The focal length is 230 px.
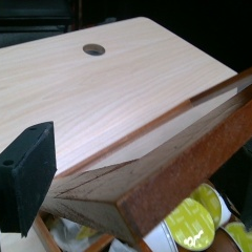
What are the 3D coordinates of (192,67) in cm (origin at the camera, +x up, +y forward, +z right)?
(13.1, 52.1, 14.9)

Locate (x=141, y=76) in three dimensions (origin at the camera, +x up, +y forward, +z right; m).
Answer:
(0.100, 0.462, 0.030)

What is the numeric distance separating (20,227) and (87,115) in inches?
11.76

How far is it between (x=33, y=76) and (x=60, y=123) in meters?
0.123

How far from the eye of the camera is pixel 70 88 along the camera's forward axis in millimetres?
395

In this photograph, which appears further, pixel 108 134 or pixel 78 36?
pixel 78 36

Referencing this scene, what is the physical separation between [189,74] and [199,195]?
311 mm

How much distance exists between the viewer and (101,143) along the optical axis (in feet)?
1.084

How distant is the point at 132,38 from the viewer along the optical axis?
1.841 feet

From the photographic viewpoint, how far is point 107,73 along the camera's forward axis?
447 mm

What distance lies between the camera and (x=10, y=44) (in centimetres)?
145.1

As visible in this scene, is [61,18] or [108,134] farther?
[61,18]

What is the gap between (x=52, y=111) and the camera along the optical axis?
13.80 inches

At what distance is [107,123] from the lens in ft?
1.177

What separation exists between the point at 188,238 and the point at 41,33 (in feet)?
5.601

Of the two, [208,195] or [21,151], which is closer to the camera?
[21,151]

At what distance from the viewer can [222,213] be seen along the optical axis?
24.4cm
